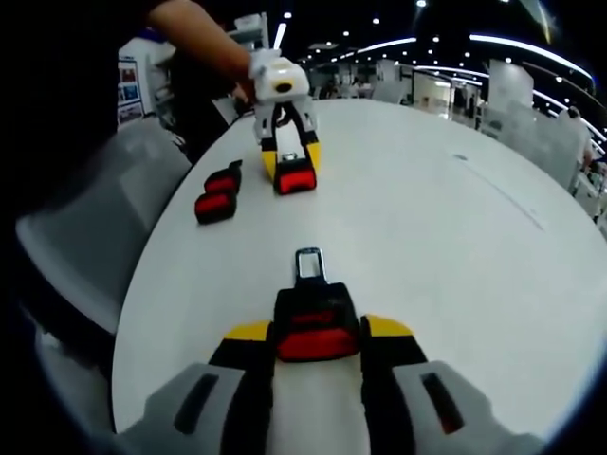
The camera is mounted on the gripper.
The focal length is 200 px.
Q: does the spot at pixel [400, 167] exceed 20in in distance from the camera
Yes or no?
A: no
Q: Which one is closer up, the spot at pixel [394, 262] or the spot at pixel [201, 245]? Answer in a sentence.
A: Of the spot at pixel [394, 262] and the spot at pixel [201, 245], the shallower in depth is the spot at pixel [394, 262].
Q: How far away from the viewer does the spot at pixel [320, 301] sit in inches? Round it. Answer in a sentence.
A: Along the camera's viewing axis, the spot at pixel [320, 301] is 5in out.
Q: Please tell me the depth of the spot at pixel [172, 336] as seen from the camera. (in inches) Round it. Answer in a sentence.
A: The image puts the spot at pixel [172, 336] at a depth of 5in.
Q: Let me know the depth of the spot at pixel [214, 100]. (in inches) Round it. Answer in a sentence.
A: From the lens, the spot at pixel [214, 100] is about 38in away.
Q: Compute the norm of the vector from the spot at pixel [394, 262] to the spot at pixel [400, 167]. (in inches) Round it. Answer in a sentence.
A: As the crow flies, the spot at pixel [394, 262] to the spot at pixel [400, 167] is 8in.
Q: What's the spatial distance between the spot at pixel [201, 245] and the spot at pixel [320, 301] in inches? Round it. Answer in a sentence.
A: Going straight from the spot at pixel [201, 245] to the spot at pixel [320, 301] covers 6in.
